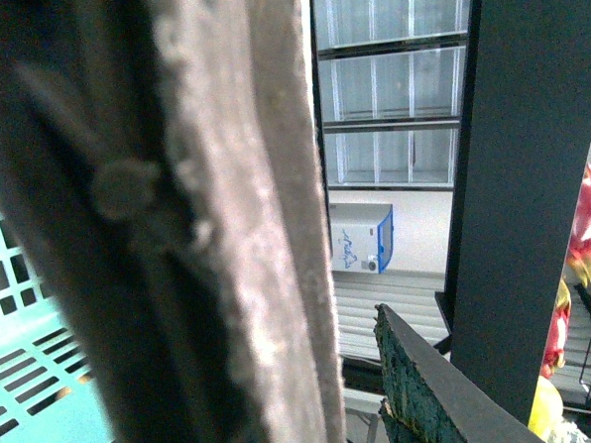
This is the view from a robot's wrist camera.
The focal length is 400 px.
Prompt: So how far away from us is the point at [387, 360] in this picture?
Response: 3.6in

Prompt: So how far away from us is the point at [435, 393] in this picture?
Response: 2.8in

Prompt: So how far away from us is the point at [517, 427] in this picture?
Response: 2.5in

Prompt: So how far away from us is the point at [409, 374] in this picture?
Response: 3.2in

